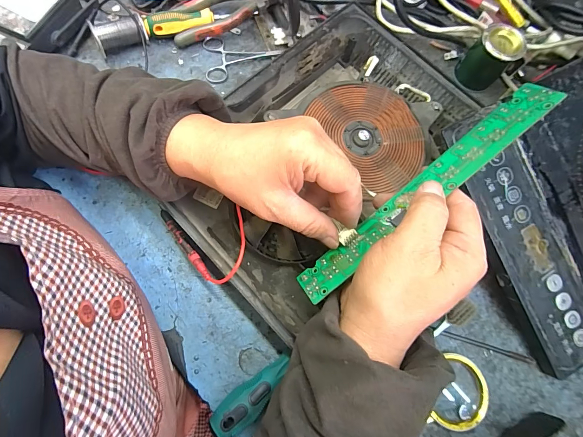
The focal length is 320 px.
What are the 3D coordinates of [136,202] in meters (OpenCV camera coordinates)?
(-0.178, -0.018, 0.355)

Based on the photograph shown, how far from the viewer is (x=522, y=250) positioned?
1.133ft

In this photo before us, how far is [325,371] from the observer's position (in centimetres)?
23.0

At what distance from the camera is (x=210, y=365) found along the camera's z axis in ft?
1.06

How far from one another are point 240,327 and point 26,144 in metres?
0.28

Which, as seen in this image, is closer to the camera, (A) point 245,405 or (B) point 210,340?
(A) point 245,405

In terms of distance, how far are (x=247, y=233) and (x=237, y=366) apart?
13.5cm

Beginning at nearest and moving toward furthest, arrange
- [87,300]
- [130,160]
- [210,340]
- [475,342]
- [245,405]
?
[87,300] < [130,160] < [245,405] < [210,340] < [475,342]

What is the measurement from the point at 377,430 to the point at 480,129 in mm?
232

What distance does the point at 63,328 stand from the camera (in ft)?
0.57

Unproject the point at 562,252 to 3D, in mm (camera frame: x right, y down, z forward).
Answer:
(273, 34, 353)

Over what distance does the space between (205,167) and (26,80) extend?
0.18m

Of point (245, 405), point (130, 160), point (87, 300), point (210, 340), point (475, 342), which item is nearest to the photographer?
point (87, 300)

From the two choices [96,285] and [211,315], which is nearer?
[96,285]

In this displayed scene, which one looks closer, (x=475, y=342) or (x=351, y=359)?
(x=351, y=359)

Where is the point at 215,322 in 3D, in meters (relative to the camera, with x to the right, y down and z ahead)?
(-0.080, 0.108, 0.334)

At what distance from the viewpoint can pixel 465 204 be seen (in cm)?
25.1

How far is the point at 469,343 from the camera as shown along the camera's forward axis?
0.36m

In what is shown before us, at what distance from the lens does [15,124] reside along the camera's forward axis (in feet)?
0.89

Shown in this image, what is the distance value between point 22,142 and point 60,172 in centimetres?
7.0

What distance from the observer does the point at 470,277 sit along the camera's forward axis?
224 mm

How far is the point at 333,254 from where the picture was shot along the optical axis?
0.28 metres

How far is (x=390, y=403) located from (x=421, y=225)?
0.381ft
